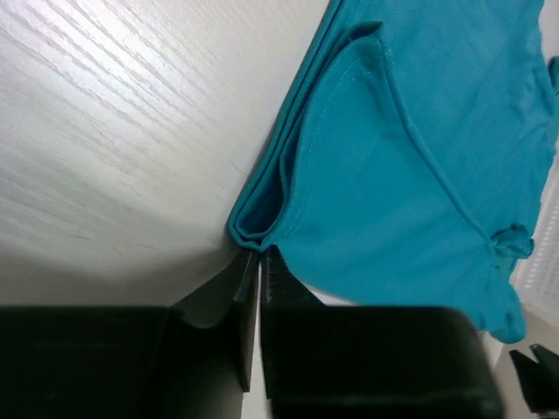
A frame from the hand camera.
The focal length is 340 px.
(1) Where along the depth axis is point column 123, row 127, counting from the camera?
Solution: Estimated at 104 mm.
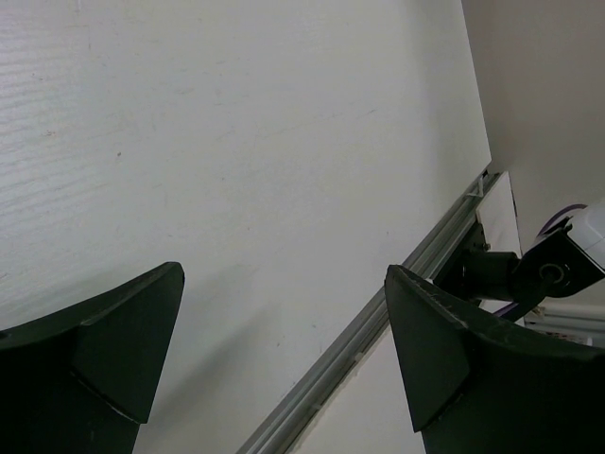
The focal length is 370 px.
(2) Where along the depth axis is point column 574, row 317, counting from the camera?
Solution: Estimated at 674 mm.
